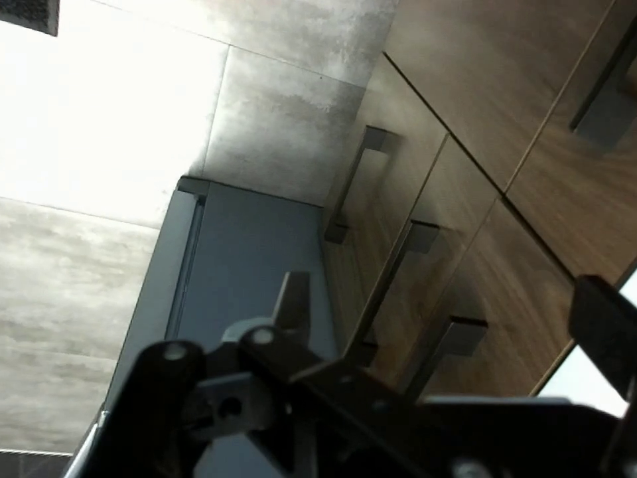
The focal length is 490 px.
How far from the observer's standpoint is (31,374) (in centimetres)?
140.7

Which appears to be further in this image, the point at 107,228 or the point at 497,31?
the point at 107,228

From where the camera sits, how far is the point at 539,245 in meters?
0.355

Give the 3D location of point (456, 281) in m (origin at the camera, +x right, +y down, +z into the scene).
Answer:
(0.132, 0.041, 0.459)

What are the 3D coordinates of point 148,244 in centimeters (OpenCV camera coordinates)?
(-40.7, 1.4, 119.9)

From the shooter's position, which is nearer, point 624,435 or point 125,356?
point 624,435

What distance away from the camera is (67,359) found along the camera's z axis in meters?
1.386

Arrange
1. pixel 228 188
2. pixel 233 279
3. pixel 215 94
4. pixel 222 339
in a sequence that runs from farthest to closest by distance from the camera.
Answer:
pixel 228 188
pixel 215 94
pixel 233 279
pixel 222 339

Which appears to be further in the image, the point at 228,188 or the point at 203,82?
the point at 228,188

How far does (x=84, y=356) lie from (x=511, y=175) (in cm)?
132.7

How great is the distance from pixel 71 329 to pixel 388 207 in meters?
1.032

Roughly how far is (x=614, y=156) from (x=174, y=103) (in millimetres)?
889

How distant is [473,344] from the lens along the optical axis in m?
0.401

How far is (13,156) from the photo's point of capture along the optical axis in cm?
105.3

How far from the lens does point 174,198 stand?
39.78 inches

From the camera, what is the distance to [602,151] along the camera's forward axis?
0.316m

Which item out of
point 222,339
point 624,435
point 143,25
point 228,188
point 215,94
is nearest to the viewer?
point 624,435

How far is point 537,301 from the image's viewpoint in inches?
13.55

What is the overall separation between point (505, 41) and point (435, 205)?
0.179 meters

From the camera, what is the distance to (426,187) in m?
0.571

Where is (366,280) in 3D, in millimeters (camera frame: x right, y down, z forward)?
(70, 60, 703)

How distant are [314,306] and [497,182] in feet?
1.565

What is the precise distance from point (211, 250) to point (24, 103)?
486mm
